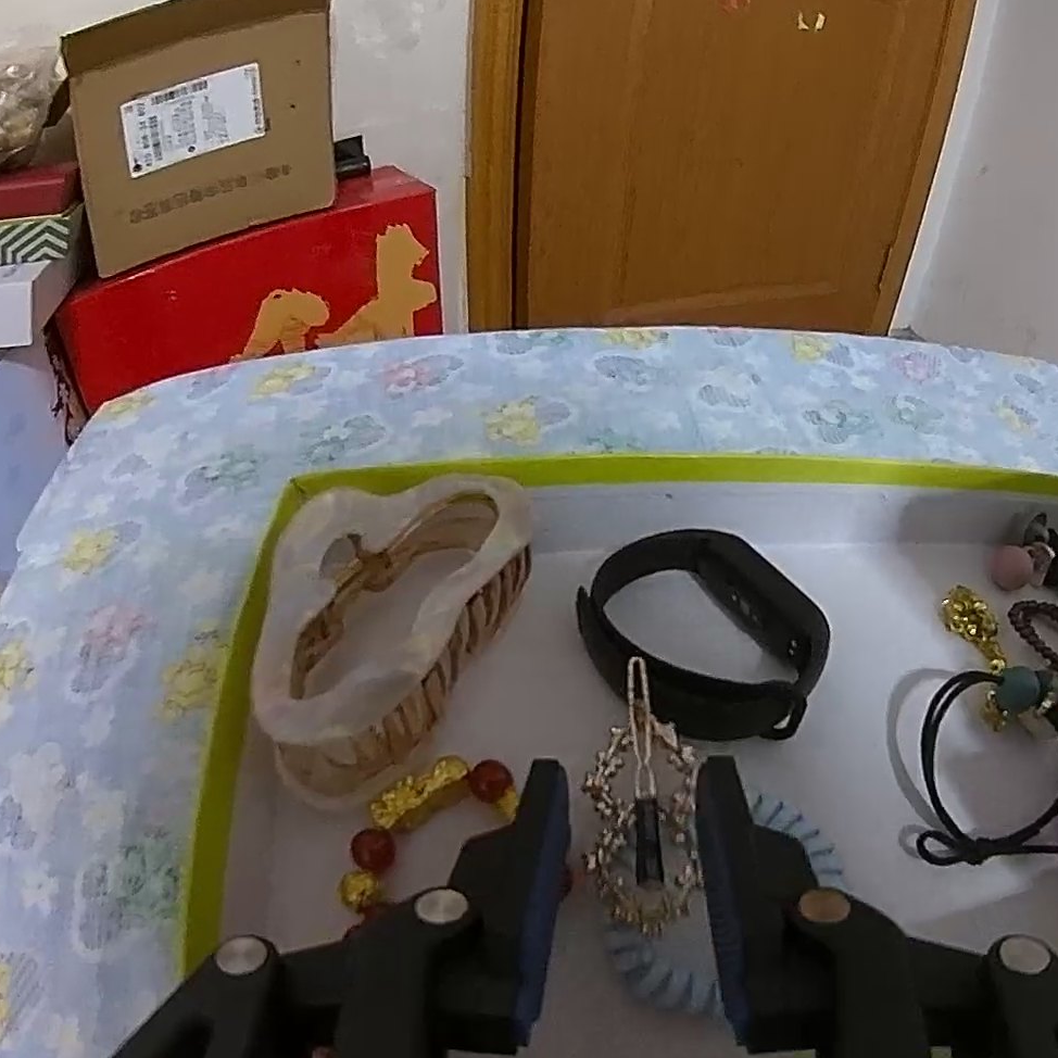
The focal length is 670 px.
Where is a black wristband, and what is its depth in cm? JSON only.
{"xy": [719, 710], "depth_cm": 15.1}
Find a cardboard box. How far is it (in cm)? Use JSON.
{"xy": [212, 161], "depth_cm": 40.7}
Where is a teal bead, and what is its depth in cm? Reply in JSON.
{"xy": [1020, 685], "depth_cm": 16.1}
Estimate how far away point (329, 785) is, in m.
0.13
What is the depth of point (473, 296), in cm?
81.6
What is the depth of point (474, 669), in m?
0.17
